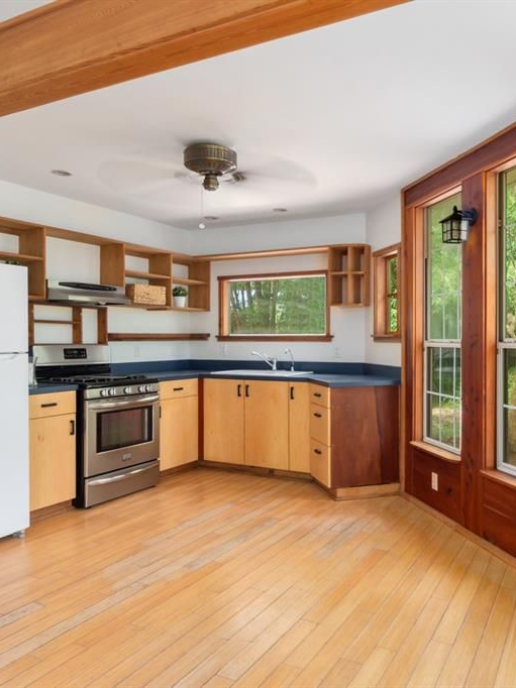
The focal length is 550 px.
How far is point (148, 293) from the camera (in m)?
5.06
